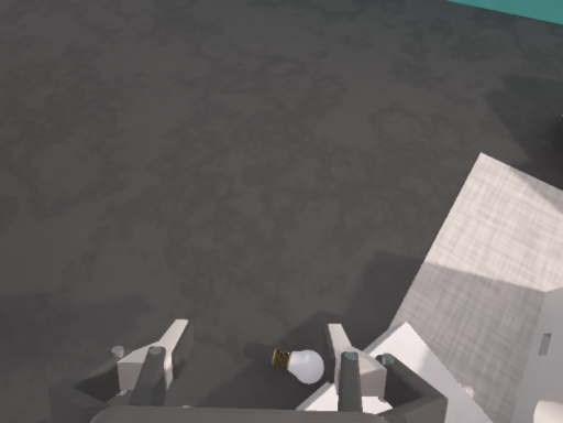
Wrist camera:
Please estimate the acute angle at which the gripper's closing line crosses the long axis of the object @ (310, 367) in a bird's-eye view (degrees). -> 15 degrees.
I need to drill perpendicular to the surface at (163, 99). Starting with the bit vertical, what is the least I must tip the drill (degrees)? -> 0 degrees.
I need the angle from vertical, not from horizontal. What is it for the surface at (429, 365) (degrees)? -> 90 degrees.
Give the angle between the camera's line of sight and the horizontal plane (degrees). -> 64 degrees.
